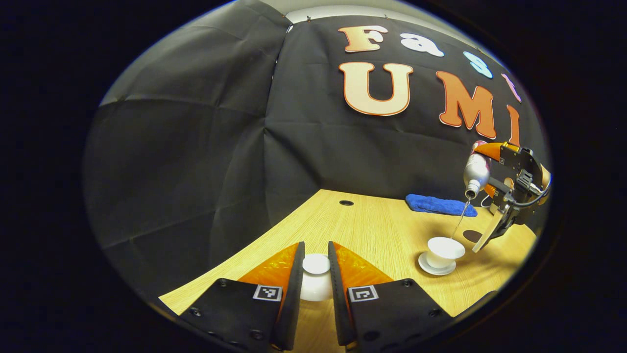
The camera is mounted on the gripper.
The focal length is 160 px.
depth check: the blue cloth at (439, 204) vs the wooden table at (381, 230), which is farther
The blue cloth.
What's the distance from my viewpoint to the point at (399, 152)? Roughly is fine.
25 in.
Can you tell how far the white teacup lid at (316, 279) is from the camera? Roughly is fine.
4 in.
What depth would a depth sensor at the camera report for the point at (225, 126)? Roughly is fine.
17 in.
